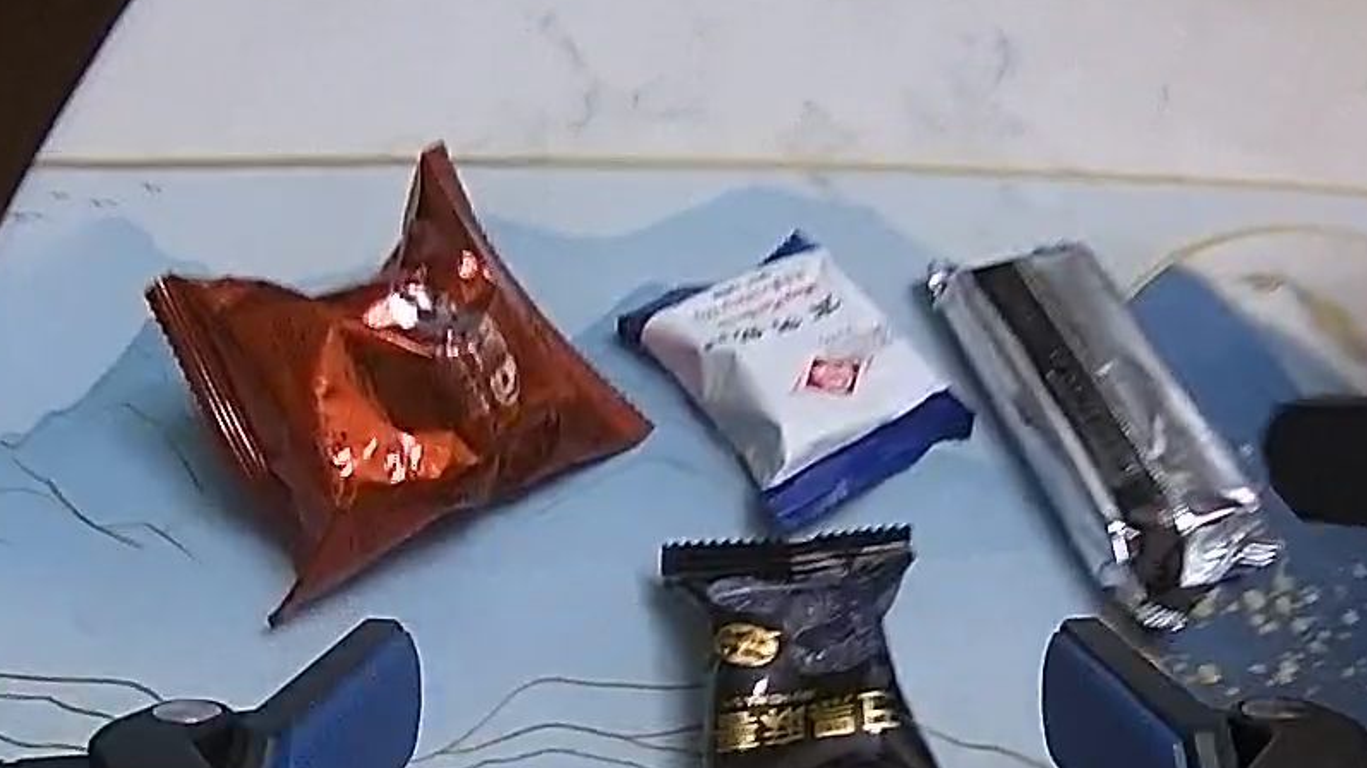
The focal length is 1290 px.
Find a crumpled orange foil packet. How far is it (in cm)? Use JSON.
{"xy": [407, 395], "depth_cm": 27.0}
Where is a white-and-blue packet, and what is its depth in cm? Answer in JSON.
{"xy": [801, 374], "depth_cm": 31.8}
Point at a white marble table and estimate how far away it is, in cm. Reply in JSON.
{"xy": [748, 14], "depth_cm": 45.8}
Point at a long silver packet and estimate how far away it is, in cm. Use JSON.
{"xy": [1098, 419], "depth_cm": 31.7}
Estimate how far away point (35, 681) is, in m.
0.249
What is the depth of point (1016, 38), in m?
0.472
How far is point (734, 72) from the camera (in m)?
0.432
